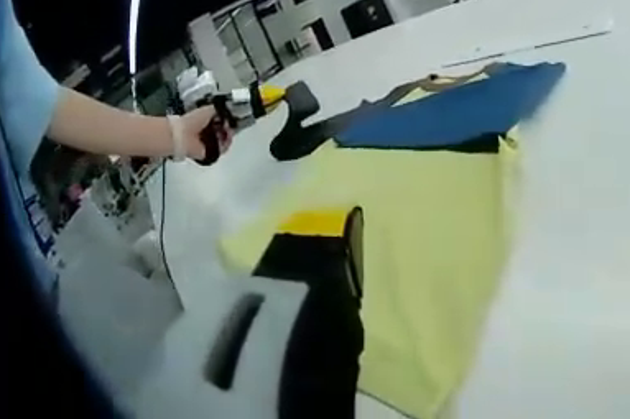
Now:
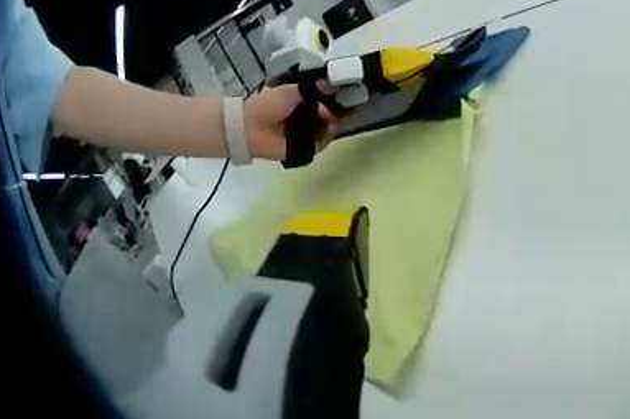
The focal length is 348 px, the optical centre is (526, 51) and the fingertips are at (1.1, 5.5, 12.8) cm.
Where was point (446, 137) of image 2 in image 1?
[481, 169]
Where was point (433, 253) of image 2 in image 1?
[474, 285]
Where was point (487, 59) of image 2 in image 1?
[524, 94]
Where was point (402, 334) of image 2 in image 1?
[443, 378]
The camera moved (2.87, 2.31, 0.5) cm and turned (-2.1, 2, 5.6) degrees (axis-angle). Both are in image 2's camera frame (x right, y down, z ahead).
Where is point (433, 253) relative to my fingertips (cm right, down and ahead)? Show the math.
In image 1: (474, 285)
Lens distortion: too large to triangulate
Estimated depth: about 16.4 cm
Right of the camera: about -5.2 cm
Down from the camera: about 11.2 cm
From the fingertips = (right, down, depth) - fingertips = (-5.2, 11.2, 16.4) - (1.1, 5.5, 12.8) = (-6.3, 5.7, 3.6) cm
Would closing now pinch that exact spot? no
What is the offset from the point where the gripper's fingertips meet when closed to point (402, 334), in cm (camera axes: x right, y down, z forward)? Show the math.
In image 1: (443, 378)
Lens distortion: too large to triangulate
Estimated depth: about 11.8 cm
Right of the camera: about -6.0 cm
Down from the camera: about 13.7 cm
From the fingertips = (right, down, depth) - fingertips = (-6.0, 13.7, 11.8) - (1.1, 5.5, 12.8) = (-7.1, 8.2, -1.0) cm
Would closing now pinch that exact spot? no
